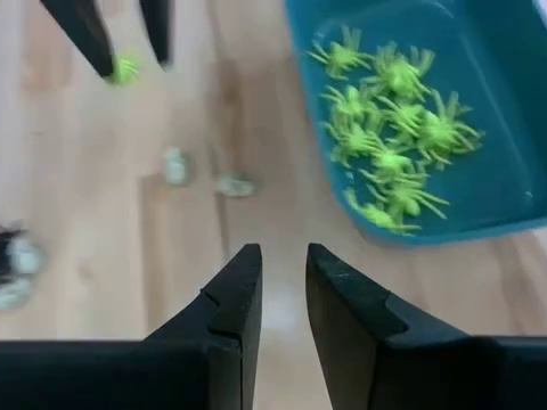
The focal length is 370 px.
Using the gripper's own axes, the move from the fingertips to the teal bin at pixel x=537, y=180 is 4 inches to the right, 0 inches up and 2 inches forward.
